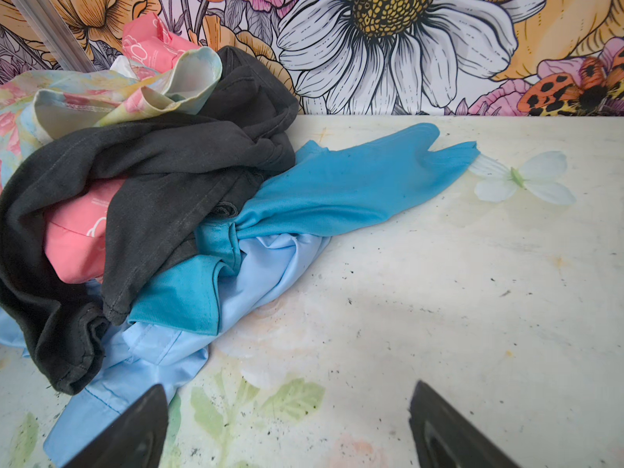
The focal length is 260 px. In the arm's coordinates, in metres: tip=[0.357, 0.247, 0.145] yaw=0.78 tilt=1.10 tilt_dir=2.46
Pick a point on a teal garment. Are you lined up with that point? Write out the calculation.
Teal garment: at (344, 190)
Spot straight below the gripper: (323, 425)
Offset right in the image ≈ 0.041 m
Offset up in the image ≈ 0.182 m
Image right, in the arm's axes = (cos(yaw), sin(yaw)) = (cos(0.78), sin(0.78)) = (0.711, 0.703)
Image up, in the arm's axes = (-sin(yaw), cos(yaw)) = (-0.703, 0.711)
Move = offset right × image right + offset up × image up = 0.041 × (0.711, 0.703) + 0.182 × (-0.703, 0.711) = (-0.099, 0.158) m
New position = tip + move = (0.357, 0.247) + (-0.099, 0.158) = (0.258, 0.405) m
Length of the move = √((-0.099)² + 0.158²) = 0.186 m
Lined up (within 0.02 m)? 0.186 ≥ 0.02, so no
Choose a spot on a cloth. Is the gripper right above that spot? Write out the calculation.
Cloth: at (76, 220)
Spot straight below the gripper: (323, 425)
Offset right in the image ≈ -0.188 m
Offset up in the image ≈ 0.135 m
Image right, in the arm's axes = (cos(yaw), sin(yaw)) = (cos(0.78), sin(0.78)) = (0.711, 0.703)
Image up, in the arm's axes = (-sin(yaw), cos(yaw)) = (-0.703, 0.711)
Move = offset right × image right + offset up × image up = -0.188 × (0.711, 0.703) + 0.135 × (-0.703, 0.711) = (-0.229, -0.036) m
New position = tip + move = (0.357, 0.247) + (-0.229, -0.036) = (0.128, 0.211) m
Length of the move = √((-0.229)² + (-0.036)²) = 0.232 m
Lined up (within 0.02 m)? 0.232 ≥ 0.02, so no
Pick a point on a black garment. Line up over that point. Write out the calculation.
Black garment: at (195, 164)
Spot straight below the gripper: (323, 425)
Offset right in the image ≈ -0.093 m
Offset up in the image ≈ 0.188 m
Image right, in the arm's axes = (cos(yaw), sin(yaw)) = (cos(0.78), sin(0.78)) = (0.711, 0.703)
Image up, in the arm's axes = (-sin(yaw), cos(yaw)) = (-0.703, 0.711)
Move = offset right × image right + offset up × image up = -0.093 × (0.711, 0.703) + 0.188 × (-0.703, 0.711) = (-0.198, 0.068) m
New position = tip + move = (0.357, 0.247) + (-0.198, 0.068) = (0.159, 0.315) m
Length of the move = √((-0.198)² + 0.068²) = 0.209 m
Lined up before the move (within 0.02 m)? 0.209 ≥ 0.02, so no
